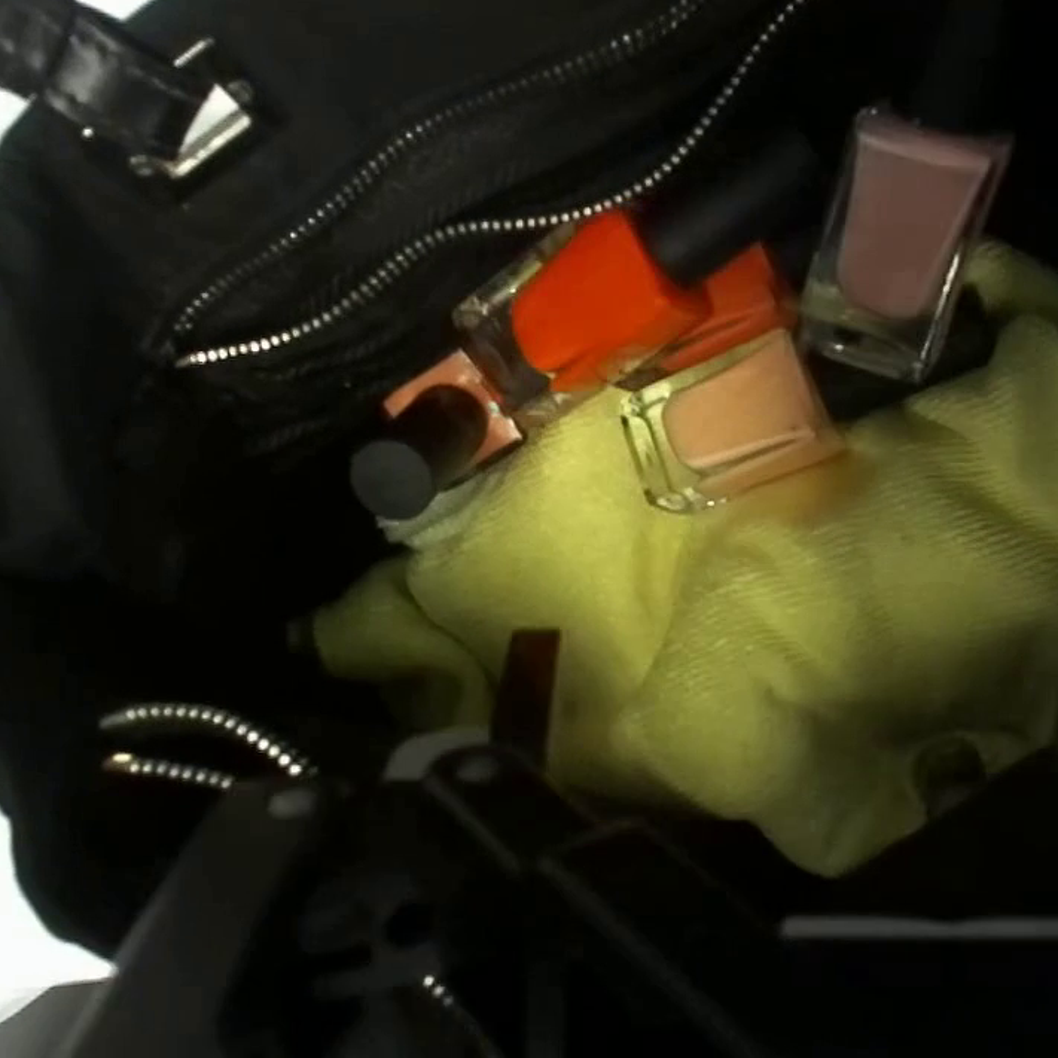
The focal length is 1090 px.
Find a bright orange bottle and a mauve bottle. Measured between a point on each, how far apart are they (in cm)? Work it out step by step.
Bright orange bottle: pixel (600, 299), depth ≈ 20.9 cm
Mauve bottle: pixel (902, 241), depth ≈ 19.4 cm
Gap in the image plane ≈ 5.4 cm
Depth gap = 20.9 - 19.4 = 1.5 cm
Straight-line distance = √(gap in the image plane² + depth gap²) = √(5.4² + 1.5²) = 5.6 cm
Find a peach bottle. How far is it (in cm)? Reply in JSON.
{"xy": [747, 411], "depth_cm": 23.5}
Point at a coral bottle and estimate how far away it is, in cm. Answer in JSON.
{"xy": [479, 389], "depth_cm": 22.9}
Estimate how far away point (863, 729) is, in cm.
23.5
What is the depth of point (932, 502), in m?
0.221
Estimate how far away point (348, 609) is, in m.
0.286
